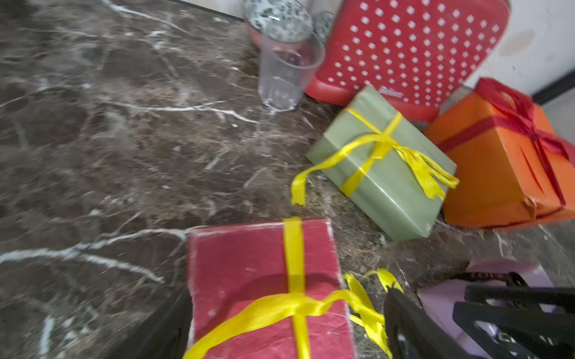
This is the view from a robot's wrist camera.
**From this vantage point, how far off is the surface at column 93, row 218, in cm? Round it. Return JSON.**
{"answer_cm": 23}

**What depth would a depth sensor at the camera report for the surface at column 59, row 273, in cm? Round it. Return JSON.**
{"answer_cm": 20}

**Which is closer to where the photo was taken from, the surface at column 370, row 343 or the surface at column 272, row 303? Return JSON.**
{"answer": "surface at column 272, row 303"}

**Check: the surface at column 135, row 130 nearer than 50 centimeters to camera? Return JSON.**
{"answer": true}

